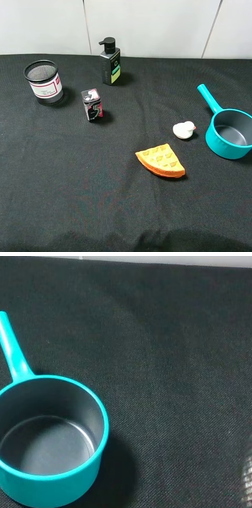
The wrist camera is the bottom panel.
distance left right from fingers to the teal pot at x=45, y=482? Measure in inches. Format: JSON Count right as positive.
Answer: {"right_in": -0.6}
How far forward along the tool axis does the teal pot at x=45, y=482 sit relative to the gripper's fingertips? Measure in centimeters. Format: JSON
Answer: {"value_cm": 17.8}
